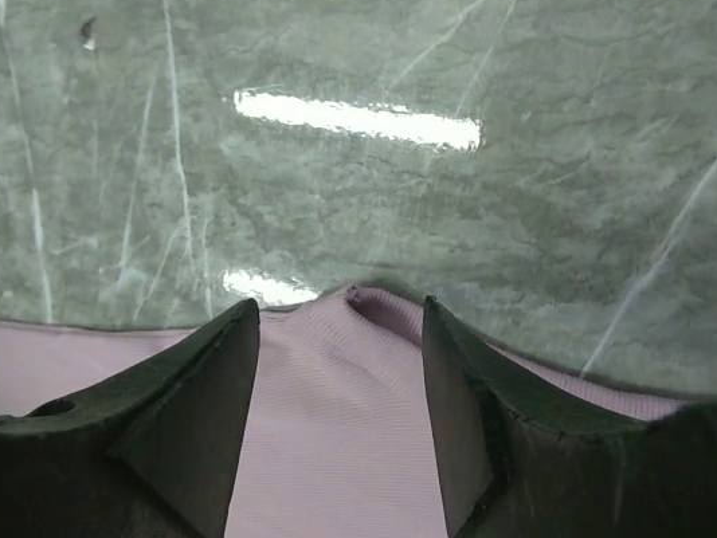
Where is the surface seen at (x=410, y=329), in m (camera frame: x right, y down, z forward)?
(0.019, 0.022, 0.198)

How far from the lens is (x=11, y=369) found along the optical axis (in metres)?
0.307

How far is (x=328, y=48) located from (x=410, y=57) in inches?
1.22

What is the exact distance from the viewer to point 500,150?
0.170m

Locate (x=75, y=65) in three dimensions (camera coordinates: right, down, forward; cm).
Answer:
(-12.8, -9.2, 23.3)

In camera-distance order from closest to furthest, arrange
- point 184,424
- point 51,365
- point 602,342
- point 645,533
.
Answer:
point 645,533
point 184,424
point 602,342
point 51,365

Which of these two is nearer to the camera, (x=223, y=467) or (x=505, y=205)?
(x=223, y=467)

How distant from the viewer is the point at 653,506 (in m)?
0.039

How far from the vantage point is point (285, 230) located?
21.0 cm

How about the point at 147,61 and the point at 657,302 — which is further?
the point at 147,61

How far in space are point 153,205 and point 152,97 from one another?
4.7 cm

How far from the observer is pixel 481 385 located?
8.6cm

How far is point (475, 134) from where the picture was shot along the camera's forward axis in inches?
6.78

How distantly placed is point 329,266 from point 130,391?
0.416 ft

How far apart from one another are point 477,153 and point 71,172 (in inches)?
7.59

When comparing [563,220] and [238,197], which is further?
[238,197]

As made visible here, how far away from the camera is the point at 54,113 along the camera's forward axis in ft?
0.805

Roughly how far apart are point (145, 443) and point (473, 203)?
0.133 meters

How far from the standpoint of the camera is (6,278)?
28.9 cm

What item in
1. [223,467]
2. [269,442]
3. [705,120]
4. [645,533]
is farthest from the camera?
[269,442]

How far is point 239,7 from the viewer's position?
0.194 meters

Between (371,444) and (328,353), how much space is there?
41 millimetres

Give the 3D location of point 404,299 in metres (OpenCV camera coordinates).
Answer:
(0.017, 0.011, 0.197)
